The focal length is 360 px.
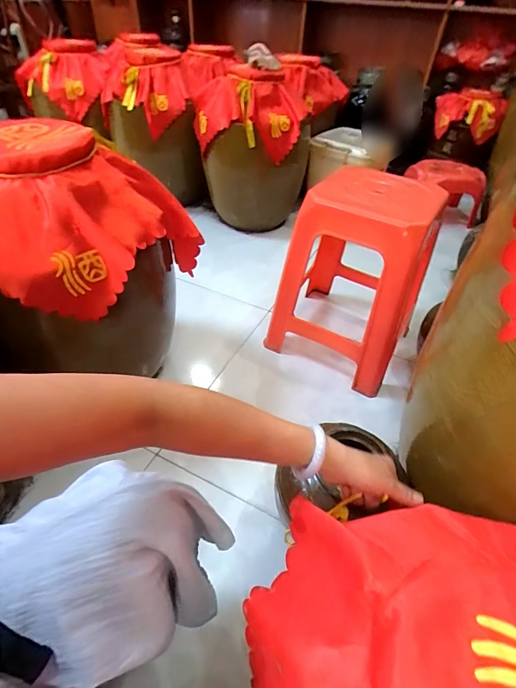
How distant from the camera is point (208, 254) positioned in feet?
4.52

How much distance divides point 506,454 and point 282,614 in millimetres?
282

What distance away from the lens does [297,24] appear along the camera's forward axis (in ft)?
5.56

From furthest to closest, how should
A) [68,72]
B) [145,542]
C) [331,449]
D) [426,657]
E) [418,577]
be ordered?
[68,72]
[331,449]
[145,542]
[418,577]
[426,657]

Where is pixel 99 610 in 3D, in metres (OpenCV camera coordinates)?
(-0.147, 0.246, 0.330)

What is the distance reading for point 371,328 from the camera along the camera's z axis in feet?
2.76

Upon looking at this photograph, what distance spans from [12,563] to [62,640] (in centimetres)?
8.3

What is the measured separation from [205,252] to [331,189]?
0.66m

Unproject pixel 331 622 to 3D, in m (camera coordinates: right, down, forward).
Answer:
(0.061, 0.228, 0.292)

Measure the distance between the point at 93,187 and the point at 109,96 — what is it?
4.075 ft

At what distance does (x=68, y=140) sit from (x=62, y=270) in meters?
0.23

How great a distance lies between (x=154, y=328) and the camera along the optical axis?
714mm

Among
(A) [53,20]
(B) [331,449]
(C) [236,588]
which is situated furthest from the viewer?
(A) [53,20]

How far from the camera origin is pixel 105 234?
583 mm

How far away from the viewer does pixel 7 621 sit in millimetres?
317

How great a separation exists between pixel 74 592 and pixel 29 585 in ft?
0.14

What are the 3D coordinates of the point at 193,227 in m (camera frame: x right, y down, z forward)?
(-0.135, -0.243, 0.748)

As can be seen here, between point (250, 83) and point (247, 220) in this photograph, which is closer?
point (250, 83)

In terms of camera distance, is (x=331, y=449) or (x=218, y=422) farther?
(x=331, y=449)

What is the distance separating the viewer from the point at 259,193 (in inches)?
55.13

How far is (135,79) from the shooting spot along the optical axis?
1216mm

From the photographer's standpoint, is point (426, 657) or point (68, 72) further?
point (68, 72)

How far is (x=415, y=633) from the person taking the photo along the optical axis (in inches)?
10.26
